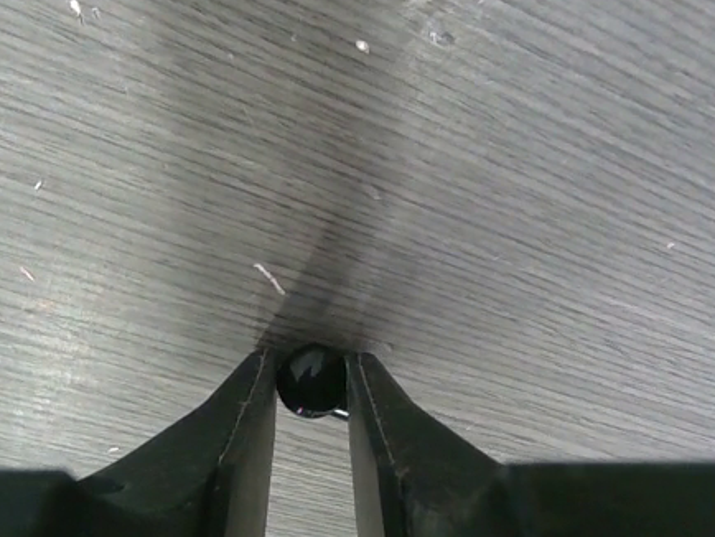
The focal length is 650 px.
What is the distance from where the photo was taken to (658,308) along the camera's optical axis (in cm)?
15.0

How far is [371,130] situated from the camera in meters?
0.115

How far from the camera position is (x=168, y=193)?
0.389ft

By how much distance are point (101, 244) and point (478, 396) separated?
97mm

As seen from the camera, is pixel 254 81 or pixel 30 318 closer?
pixel 254 81

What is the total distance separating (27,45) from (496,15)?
0.244ft

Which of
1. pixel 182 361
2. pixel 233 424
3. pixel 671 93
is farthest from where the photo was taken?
pixel 182 361

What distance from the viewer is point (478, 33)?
0.106 m

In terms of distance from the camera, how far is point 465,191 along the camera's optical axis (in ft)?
0.411

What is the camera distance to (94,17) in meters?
0.098

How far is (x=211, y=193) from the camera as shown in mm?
120

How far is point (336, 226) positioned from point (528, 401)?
75mm

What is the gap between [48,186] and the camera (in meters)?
0.115

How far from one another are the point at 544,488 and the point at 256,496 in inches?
3.09

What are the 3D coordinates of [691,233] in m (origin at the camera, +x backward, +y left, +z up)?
(-0.137, -0.069, 0.007)

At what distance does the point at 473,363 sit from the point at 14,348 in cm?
10.5

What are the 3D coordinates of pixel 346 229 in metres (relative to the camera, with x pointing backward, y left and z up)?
(-0.128, 0.002, 0.008)

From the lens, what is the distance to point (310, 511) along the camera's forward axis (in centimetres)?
19.0

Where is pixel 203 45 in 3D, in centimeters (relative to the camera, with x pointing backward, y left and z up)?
(-10.3, 2.5, 3.6)

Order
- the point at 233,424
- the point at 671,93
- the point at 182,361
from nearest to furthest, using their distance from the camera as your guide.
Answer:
the point at 233,424, the point at 671,93, the point at 182,361

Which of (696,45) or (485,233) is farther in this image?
(485,233)

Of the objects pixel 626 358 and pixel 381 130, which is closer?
pixel 381 130

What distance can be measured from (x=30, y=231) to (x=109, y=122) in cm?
2.9
